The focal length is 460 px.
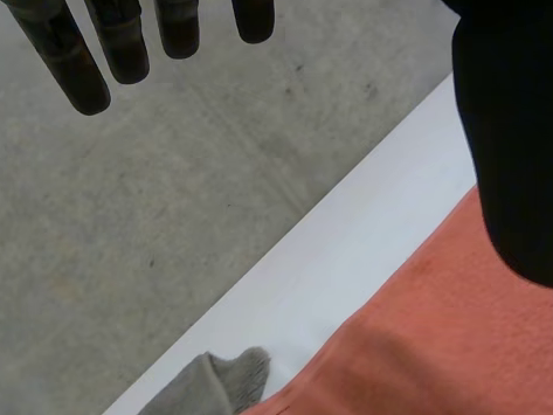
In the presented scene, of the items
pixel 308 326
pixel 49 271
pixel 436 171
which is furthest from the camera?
pixel 49 271

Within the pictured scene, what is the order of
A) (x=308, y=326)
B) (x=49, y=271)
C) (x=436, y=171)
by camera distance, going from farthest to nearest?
1. (x=49, y=271)
2. (x=436, y=171)
3. (x=308, y=326)

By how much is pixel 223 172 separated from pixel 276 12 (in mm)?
244

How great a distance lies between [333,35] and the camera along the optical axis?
0.694m

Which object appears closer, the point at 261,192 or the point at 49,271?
the point at 49,271

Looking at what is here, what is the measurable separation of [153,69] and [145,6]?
0.082 meters

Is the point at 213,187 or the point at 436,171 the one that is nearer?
the point at 436,171

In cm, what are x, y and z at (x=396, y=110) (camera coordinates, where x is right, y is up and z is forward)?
(19.0, 15.3, 73.0)

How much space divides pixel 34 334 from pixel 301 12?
1.857 feet

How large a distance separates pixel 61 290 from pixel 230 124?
12.14 inches

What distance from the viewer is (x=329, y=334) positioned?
1.166 ft

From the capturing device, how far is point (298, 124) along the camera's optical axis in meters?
0.673

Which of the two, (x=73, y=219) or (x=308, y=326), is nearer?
(x=308, y=326)

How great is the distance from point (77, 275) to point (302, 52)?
0.437 m

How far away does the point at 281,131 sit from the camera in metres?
0.663

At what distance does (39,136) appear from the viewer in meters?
0.553

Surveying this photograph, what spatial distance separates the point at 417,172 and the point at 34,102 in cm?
45.9

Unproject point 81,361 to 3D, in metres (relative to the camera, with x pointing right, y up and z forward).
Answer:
(-0.246, -0.195, 0.568)

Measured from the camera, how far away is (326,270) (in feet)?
1.471

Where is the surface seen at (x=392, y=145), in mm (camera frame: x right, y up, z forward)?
(163, 87, 652)

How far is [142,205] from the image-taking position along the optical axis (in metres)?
0.595

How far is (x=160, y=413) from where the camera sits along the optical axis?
37.1 cm

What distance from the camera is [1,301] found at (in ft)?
1.764
